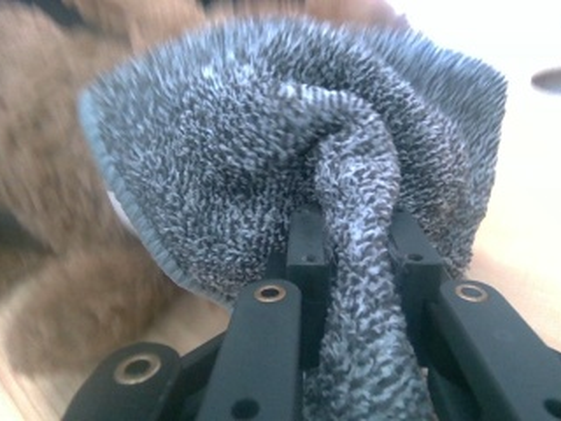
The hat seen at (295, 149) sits 3.8 inches from the camera.
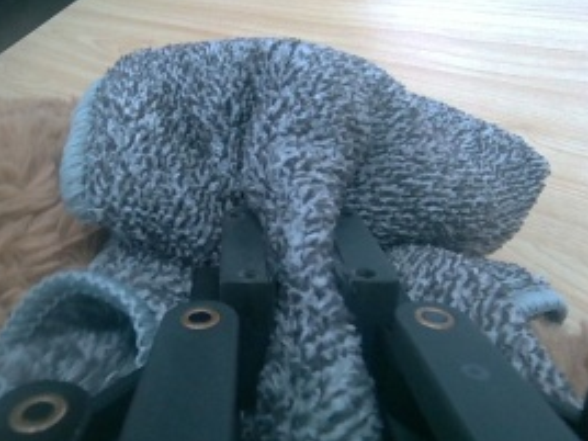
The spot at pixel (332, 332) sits 3.0 inches from the camera.
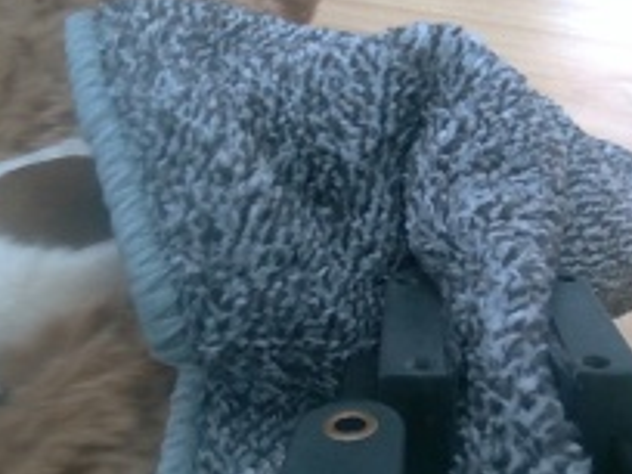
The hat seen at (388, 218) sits 3.9 inches from the camera.
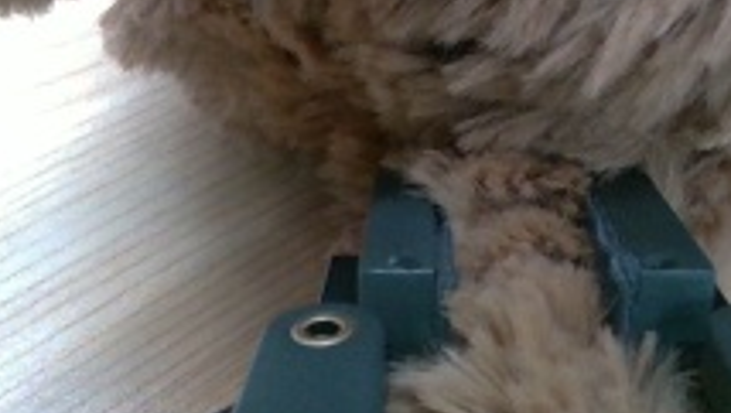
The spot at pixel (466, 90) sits 3.4 inches from the camera.
